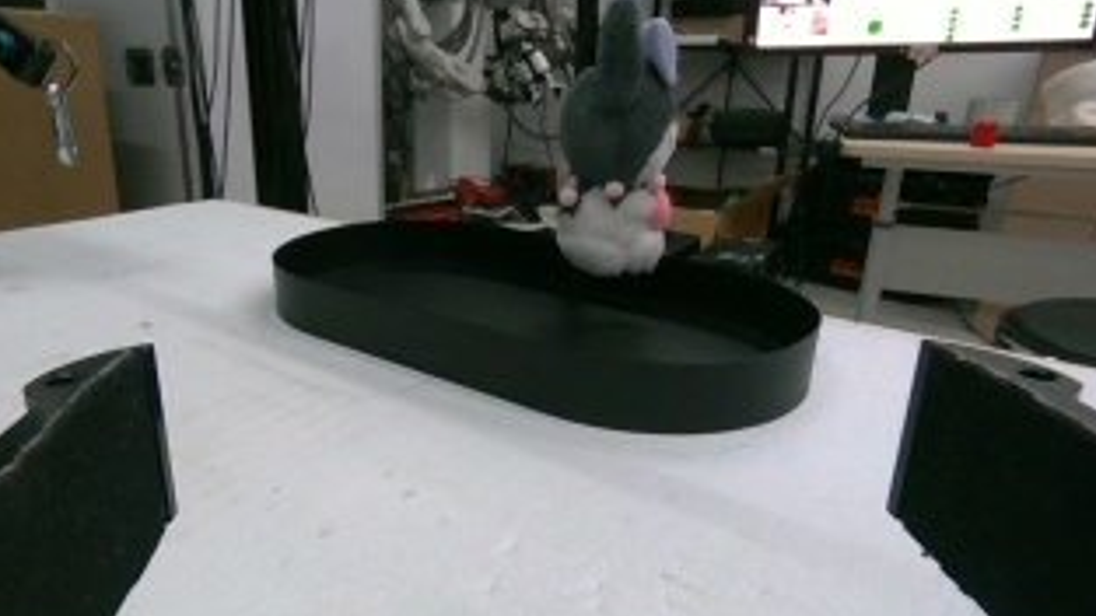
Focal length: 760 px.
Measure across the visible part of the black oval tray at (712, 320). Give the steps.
Real size ≈ 25.4 cm
Edges: (274, 272), (807, 374)
Apparent size = √((807 - 274)² + (374 - 272)²) = 543 px
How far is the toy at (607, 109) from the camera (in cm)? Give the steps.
Real size ≈ 4.9 cm
Edges: (566, 108), (674, 113)
Apparent size = √((674 - 566)² + (113 - 108)²) = 108 px
Depth = focal length × real size / apparent size = 760 × 4.9 / 108 = 34.5 cm
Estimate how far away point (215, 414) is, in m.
0.304
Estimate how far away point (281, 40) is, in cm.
133.9
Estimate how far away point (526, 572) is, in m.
0.211
